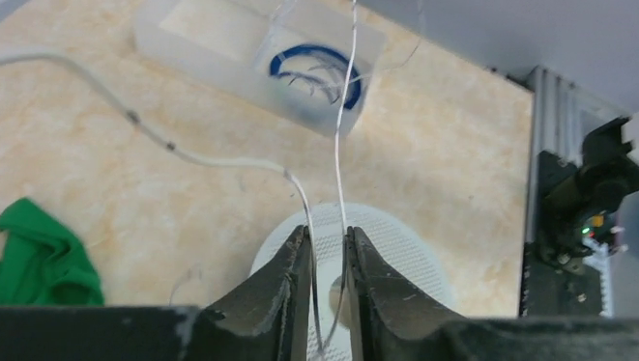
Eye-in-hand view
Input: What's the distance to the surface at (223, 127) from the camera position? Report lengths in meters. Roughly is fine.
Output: roughly 0.51 meters
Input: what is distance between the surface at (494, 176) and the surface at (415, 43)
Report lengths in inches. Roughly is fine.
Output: roughly 10 inches
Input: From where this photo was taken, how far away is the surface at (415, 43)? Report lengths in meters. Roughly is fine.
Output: roughly 0.70 meters
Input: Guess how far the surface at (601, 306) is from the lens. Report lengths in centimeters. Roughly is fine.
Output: roughly 53 centimeters
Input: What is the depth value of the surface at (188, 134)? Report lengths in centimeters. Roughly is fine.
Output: roughly 49 centimeters
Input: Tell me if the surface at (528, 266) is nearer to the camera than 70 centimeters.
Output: yes
